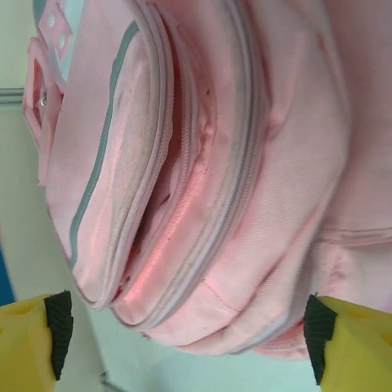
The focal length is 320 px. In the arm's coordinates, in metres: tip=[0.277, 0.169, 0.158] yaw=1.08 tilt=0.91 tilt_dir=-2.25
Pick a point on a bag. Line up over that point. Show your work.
Bag: pixel (251, 163)
Where the gripper would land: (352, 226)
Gap right in the picture ≈ -0.031 m
Gap up in the picture ≈ 0.031 m
Picture right, in the arm's axes = (cos(yaw), sin(yaw)) = (cos(1.08), sin(1.08)) = (0.471, 0.882)
Picture up, in the arm's axes = (-sin(yaw), cos(yaw)) = (-0.882, 0.471)
Move = gap right · picture right + gap up · picture up = -0.031 · (0.471, 0.882) + 0.031 · (-0.882, 0.471) = (-0.042, -0.013) m
Goal = tip + move = (0.277, 0.169) + (-0.042, -0.013) = (0.235, 0.156) m
Length of the move = √((-0.042)² + (-0.013)²) = 0.044 m
Lined up already (within 0.02 m)? 0.044 ≥ 0.02, so no
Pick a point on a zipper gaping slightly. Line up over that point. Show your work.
Zipper gaping slightly: pixel (170, 156)
Where the gripper would land: (352, 226)
Gap right in the picture ≈ -0.067 m
Gap up in the picture ≈ 0.031 m
Picture right, in the arm's axes = (cos(yaw), sin(yaw)) = (cos(1.08), sin(1.08)) = (0.471, 0.882)
Picture up, in the arm's axes = (-sin(yaw), cos(yaw)) = (-0.882, 0.471)
Move = gap right · picture right + gap up · picture up = -0.067 · (0.471, 0.882) + 0.031 · (-0.882, 0.471) = (-0.059, -0.044) m
Goal = tip + move = (0.277, 0.169) + (-0.059, -0.044) = (0.218, 0.125) m
Length of the move = √((-0.059)² + (-0.044)²) = 0.074 m
Lined up already (within 0.02 m)? 0.074 ≥ 0.02, so no
